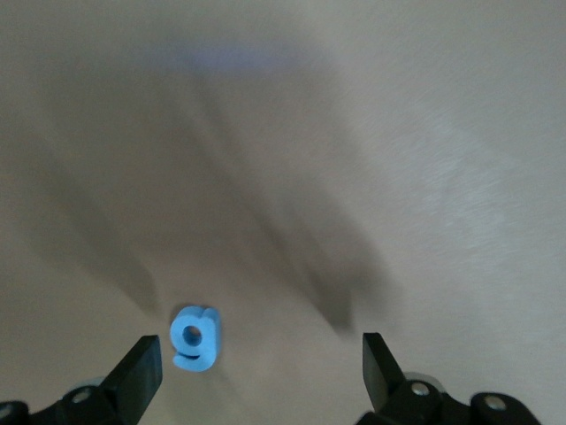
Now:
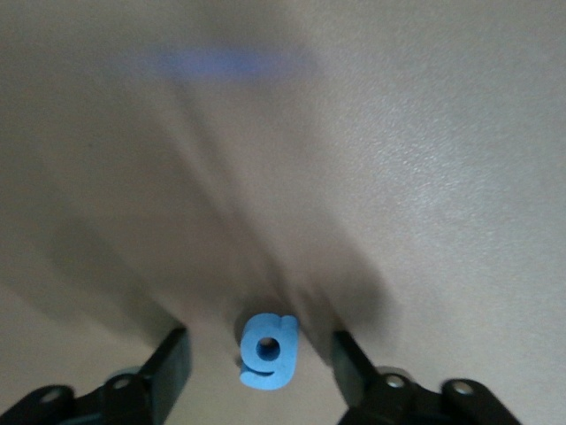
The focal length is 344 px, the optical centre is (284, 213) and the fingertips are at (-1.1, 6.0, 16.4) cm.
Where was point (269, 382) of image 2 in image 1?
[196, 365]
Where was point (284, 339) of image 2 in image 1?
[204, 328]
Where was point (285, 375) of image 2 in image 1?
[209, 359]
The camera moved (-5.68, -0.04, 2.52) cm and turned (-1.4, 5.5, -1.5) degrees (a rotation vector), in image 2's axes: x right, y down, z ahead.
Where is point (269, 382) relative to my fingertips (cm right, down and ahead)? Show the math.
Match in image 1: (196, 365)
Lens distortion: small
With the camera's turn undone = (196, 365) rotated by (1.4, -5.5, 1.5) degrees = (157, 357)
Disparity in x = 157 - 269 = -112 px
Pixels from centre = 157 - 284 = -127 px
Depth = (focal length * move right - pixels from centre * move ahead) / disparity = (344 * (-5.68) - (-127) * 2.52) / (-112) = (-1953.92 - (-320.04)) / (-112) = -1633.88 / (-112) = 14.6 cm
Right of the camera = (x - centre x) * depth / focal length = (269 - 284) * 14.6 / 344 = -0.6 cm
Down from the camera = (y - centre y) * depth / focal length = (382 - 213) * 14.6 / 344 = 7.2 cm
Offset = (right, down, depth) - fingertips = (-0.6, 7.2, 14.6) - (-1.1, 6.0, 16.4) = (0.5, 1.2, -1.8) cm
Between the fingers? maybe
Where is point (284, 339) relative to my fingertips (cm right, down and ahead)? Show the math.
Match in image 1: (204, 328)
Lens distortion: small
With the camera's turn undone = (204, 328) rotated by (1.4, -5.5, 1.5) degrees = (166, 319)
Disparity in x = 166 - 284 = -118 px
Pixels from centre = 166 - 284 = -118 px
Depth = (focal length * move right - pixels from centre * move ahead) / disparity = (344 * (-5.68) - (-118) * 2.52) / (-118) = (-1953.92 - (-297.36)) / (-118) = -1656.56 / (-118) = 14.0 cm
Right of the camera = (x - centre x) * depth / focal length = (284 - 284) * 14.0 / 344 = 0.0 cm
Down from the camera = (y - centre y) * depth / focal length = (339 - 213) * 14.0 / 344 = 5.1 cm
Offset = (right, down, depth) - fingertips = (0.0, 5.1, 14.0) - (-1.1, 6.0, 16.4) = (1.1, -0.9, -2.4) cm
Between the fingers? maybe
